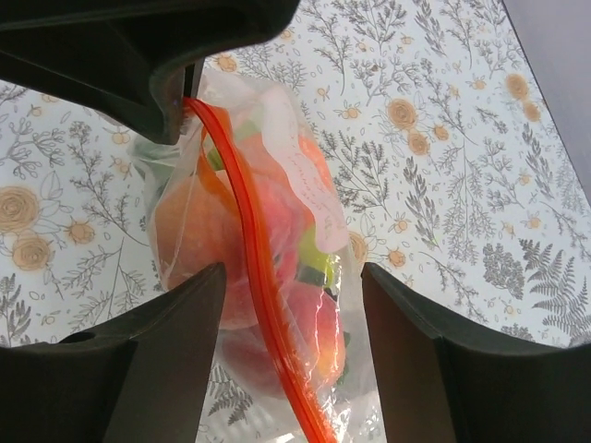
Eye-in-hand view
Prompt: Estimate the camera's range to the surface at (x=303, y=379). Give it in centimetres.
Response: 15 centimetres

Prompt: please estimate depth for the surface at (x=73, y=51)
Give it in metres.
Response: 0.09 metres

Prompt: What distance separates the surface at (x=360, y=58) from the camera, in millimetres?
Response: 433 millimetres

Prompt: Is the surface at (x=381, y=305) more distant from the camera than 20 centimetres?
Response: nope

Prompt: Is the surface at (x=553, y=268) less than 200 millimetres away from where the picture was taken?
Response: nope

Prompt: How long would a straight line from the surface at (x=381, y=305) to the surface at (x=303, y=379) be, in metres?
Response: 0.06 metres

